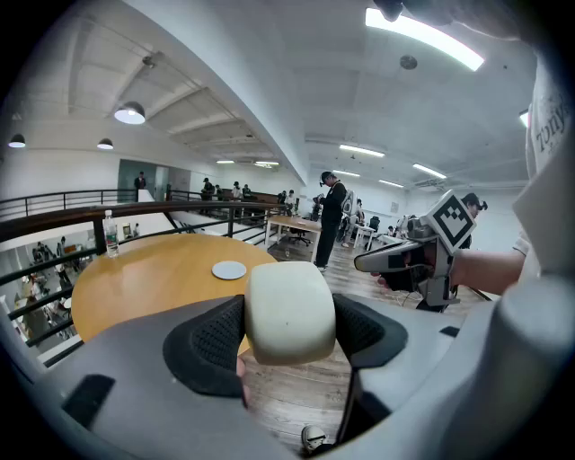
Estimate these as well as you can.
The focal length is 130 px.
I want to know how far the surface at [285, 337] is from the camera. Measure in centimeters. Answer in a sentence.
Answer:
The camera is separated from the surface at [285, 337] by 6.4 centimeters.
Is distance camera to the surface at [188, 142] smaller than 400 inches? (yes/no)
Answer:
yes
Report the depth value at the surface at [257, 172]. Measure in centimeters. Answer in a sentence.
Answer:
The camera sees the surface at [257, 172] at a depth of 685.5 centimeters.
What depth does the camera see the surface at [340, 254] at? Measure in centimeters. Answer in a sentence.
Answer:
From the lens, the surface at [340, 254] is about 354.3 centimeters away.
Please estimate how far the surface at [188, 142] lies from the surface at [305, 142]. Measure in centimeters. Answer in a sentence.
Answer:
The surface at [188, 142] and the surface at [305, 142] sit about 586.5 centimeters from each other.
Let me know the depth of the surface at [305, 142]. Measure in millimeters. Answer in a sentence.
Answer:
Looking through the camera, the surface at [305, 142] is about 4721 millimeters away.
